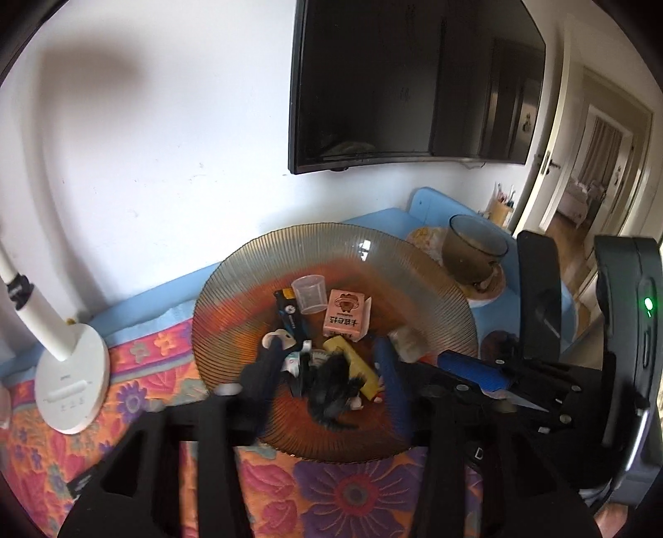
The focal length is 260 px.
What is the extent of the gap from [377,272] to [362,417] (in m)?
0.185

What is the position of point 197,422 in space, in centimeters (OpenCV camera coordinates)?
(-3.8, 4.3, 5.8)

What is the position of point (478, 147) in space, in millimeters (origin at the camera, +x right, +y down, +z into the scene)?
(319, -276, 423)

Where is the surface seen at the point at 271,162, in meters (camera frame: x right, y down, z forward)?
(-0.080, -0.161, 0.325)

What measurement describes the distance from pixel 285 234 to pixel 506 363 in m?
0.265

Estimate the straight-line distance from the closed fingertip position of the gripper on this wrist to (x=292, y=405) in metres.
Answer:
0.109

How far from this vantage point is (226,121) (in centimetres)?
25.1

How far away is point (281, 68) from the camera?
23.9 cm

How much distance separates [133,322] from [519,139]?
1.019m

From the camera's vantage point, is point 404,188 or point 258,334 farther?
point 404,188

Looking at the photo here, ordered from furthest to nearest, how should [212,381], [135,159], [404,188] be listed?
[404,188] > [135,159] > [212,381]

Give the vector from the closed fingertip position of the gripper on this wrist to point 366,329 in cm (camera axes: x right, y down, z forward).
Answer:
(4.1, 2.3, 14.4)

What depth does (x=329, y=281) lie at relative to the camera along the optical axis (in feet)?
1.057

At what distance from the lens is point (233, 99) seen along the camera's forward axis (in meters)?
0.237

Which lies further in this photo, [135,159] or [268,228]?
[268,228]

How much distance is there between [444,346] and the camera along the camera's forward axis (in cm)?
24.2

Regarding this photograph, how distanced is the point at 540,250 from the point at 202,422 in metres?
0.353

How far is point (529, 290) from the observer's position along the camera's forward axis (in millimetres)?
224

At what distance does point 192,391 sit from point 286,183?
30.6 cm

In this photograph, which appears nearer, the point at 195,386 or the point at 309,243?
the point at 195,386

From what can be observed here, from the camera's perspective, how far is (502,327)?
0.311 m

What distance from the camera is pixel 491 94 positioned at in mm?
347

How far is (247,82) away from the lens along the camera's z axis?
23.1cm

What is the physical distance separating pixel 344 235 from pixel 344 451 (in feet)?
0.812

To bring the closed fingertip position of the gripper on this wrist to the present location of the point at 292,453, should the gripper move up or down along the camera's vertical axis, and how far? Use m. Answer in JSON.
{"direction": "down", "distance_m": 0.083}

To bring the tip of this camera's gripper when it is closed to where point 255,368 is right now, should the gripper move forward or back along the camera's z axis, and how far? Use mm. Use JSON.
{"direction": "back", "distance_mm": 41}

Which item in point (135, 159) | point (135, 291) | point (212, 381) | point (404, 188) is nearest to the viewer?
point (212, 381)
